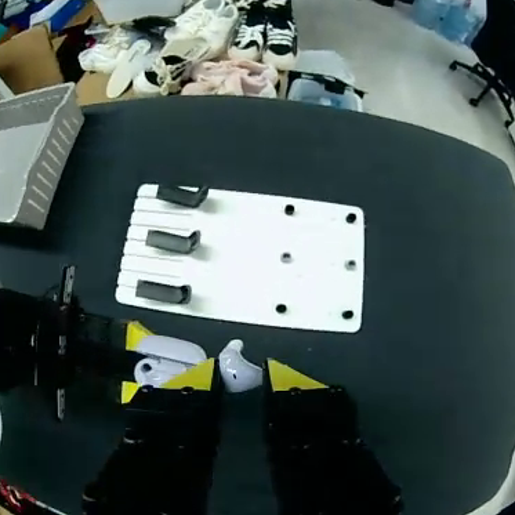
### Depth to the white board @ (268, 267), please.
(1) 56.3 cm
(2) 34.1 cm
2

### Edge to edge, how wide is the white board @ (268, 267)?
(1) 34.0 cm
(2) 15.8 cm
2

